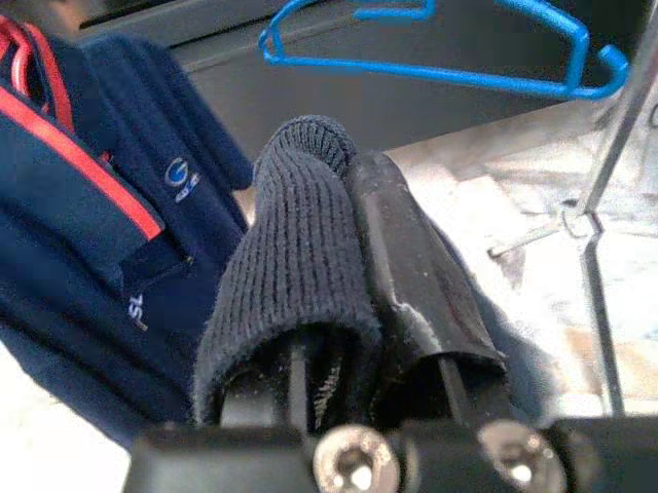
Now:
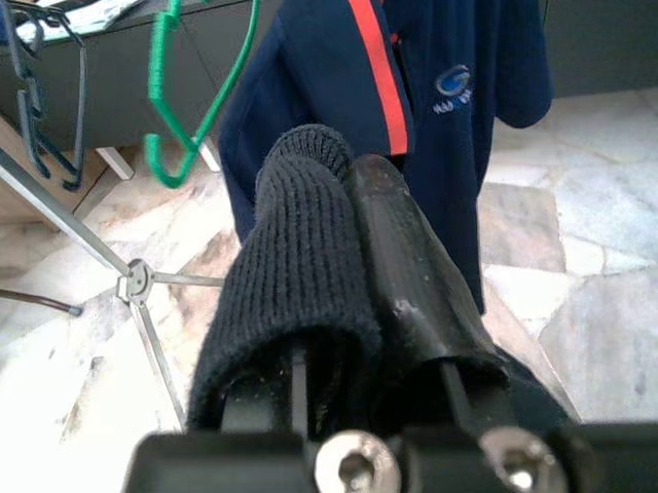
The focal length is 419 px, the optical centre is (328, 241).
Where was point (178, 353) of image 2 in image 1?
out of view
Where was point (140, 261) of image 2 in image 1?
out of view
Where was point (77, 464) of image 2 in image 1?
out of view
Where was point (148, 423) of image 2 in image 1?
out of view
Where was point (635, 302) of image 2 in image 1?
hidden
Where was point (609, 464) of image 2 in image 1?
on the gripper
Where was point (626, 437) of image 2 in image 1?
on the gripper
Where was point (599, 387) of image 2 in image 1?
hidden
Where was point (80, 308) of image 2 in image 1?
out of view
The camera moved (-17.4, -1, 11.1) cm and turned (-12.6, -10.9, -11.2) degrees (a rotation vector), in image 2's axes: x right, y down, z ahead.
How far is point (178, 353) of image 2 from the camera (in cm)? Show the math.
In image 1: out of view, so can't triangulate
Depth by eye ≈ 103.8 cm
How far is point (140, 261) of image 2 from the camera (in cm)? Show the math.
In image 1: out of view, so can't triangulate
Depth by eye ≈ 79.1 cm
